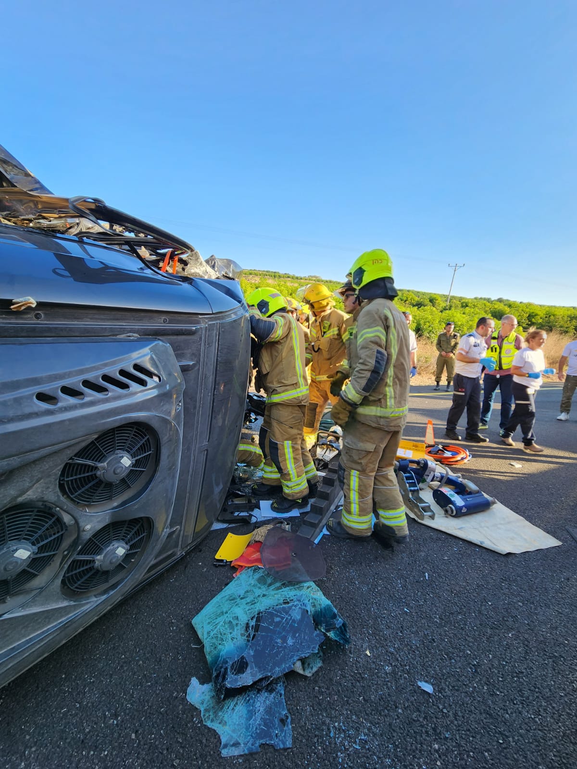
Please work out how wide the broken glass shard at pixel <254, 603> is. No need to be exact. approx. 0.7 m
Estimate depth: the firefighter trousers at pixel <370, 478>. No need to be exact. approx. 2.7 m
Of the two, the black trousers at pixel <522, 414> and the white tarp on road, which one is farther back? the black trousers
